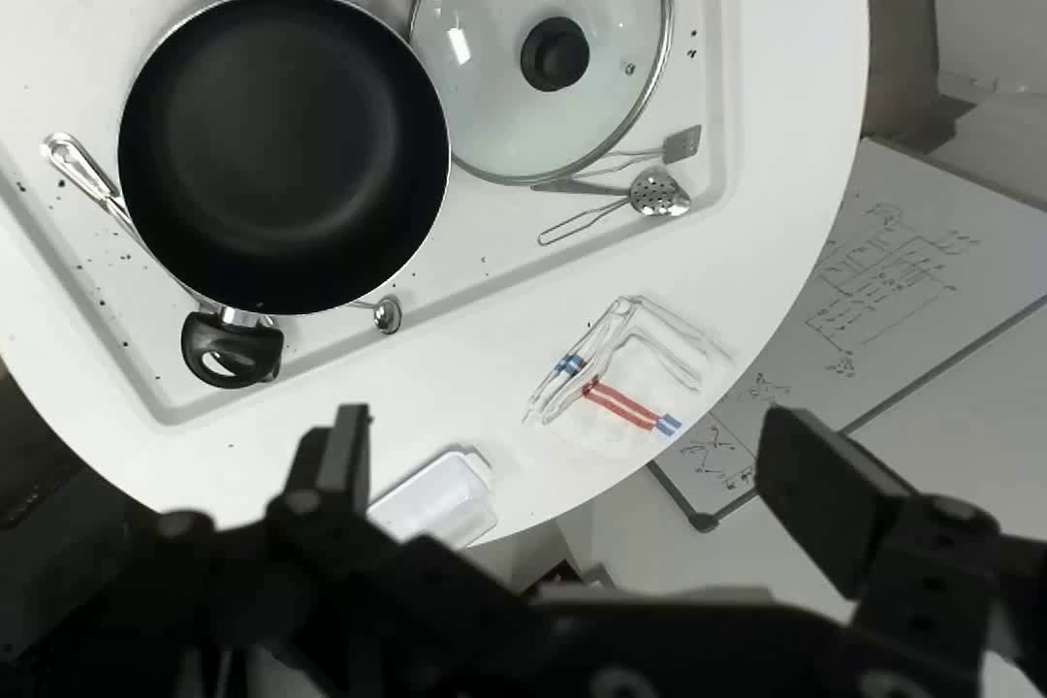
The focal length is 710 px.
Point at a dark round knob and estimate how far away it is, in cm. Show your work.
Location: (554, 49)
Edge pixels: (522, 65), (587, 42)
Size in pixels = √((587 - 522)² + (65 - 42)²) = 69 px
Physical size ≈ 5.6 cm
Depth = focal length × physical size / size in pixels = 710 × 5.6 / 69 = 57.6 cm
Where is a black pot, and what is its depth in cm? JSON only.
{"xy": [282, 146], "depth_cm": 61.8}
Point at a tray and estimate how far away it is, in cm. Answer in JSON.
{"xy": [15, 69], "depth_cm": 53.7}
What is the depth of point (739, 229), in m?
0.80
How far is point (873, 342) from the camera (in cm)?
138.2
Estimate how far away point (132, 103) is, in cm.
49.6
